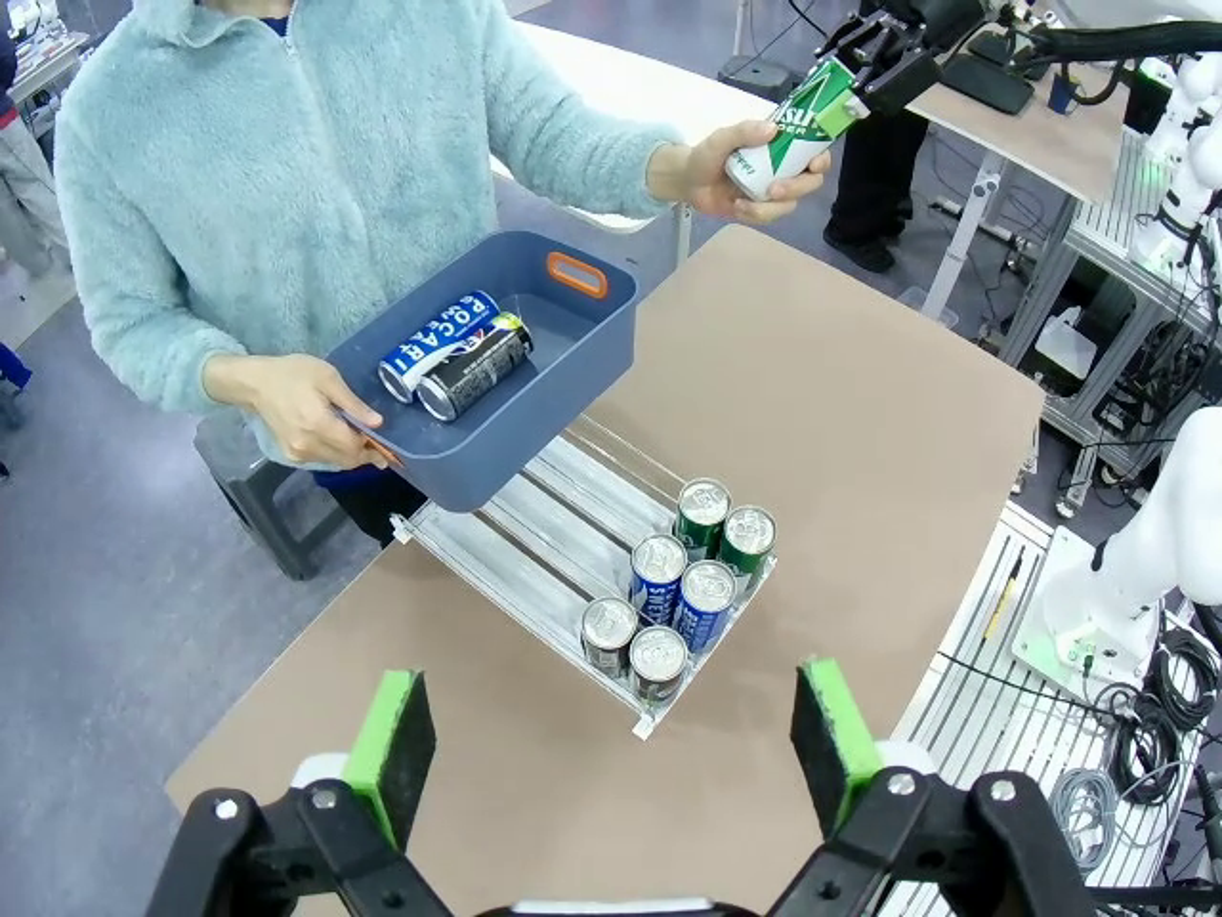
Tip to tip, the black can located at [499, 348] measures about one hundred twenty-five millimetres.
The estimated width of the black can located at [499, 348] is fifty millimetres.
Looking through the camera, the blue can located at [401, 371] is about six hundred thirty-four millimetres away.
From the viewpoint of this photo, the dark blue bin is seven hundred eighteen millimetres away.
